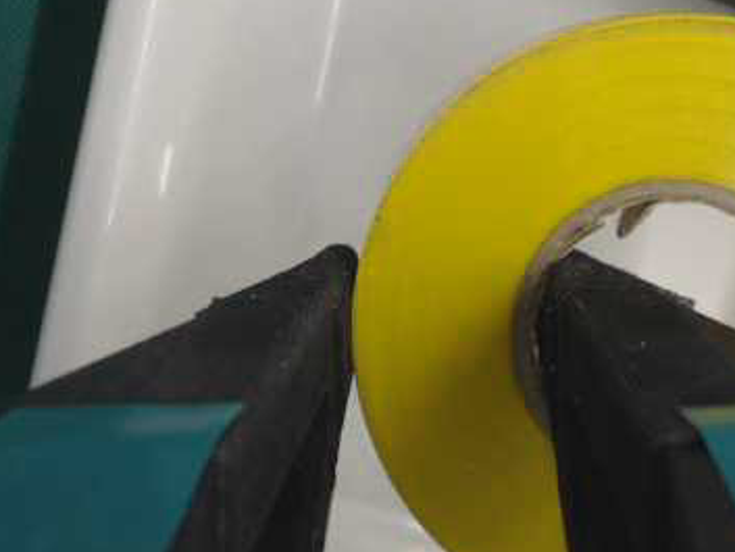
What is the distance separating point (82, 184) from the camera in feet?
0.680

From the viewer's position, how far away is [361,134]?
0.756 feet

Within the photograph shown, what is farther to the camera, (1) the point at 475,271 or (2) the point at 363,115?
(2) the point at 363,115

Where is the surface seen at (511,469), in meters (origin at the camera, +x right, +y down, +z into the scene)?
(0.015, 0.020, 0.135)

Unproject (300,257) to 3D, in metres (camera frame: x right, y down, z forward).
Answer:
(-0.012, -0.003, 0.231)

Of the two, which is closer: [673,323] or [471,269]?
[673,323]

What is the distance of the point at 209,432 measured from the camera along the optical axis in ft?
0.283

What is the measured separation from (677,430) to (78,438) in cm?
3.7

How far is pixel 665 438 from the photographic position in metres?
0.082

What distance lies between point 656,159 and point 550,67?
1.4 centimetres

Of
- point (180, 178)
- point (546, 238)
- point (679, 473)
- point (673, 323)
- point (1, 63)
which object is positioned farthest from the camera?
point (1, 63)

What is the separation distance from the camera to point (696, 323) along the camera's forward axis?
0.110 m

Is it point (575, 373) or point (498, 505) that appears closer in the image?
point (575, 373)

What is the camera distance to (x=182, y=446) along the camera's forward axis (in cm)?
8.3

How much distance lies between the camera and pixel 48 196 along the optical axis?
0.249 m

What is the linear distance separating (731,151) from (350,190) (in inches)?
4.32

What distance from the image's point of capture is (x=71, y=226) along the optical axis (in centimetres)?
20.7

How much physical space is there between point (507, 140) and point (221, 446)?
0.056 meters

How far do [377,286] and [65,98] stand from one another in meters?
0.133

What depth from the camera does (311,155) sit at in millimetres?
229

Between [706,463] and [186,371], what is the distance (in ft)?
0.134

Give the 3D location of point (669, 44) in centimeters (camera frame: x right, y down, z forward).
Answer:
(2.9, -2.2, 12.7)

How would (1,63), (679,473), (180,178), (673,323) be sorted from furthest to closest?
(1,63)
(180,178)
(673,323)
(679,473)
